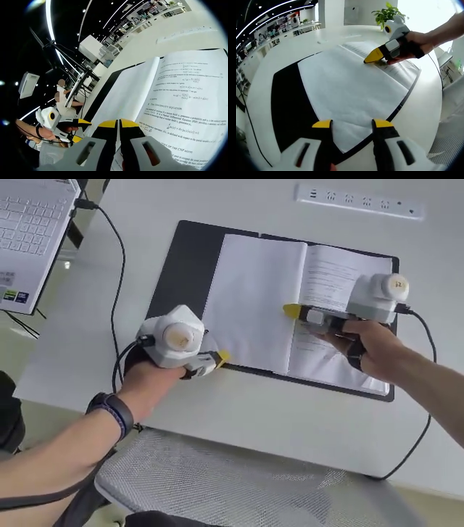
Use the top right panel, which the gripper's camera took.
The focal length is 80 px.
### From this vantage point, how far off is the surface at [403, 94]?
(1) 0.16 m
(2) 0.34 m
(1)

### Depth-wise, which is further back, the blank page at [347, 82] or the surface at [354, 13]?
(1) the surface at [354, 13]
(2) the blank page at [347, 82]
(1)

### Now find how far the surface at [368, 106] is from the blank page at [347, 82].
(1) 0.12 m
(2) 0.07 m
(3) 0.04 m
(2)

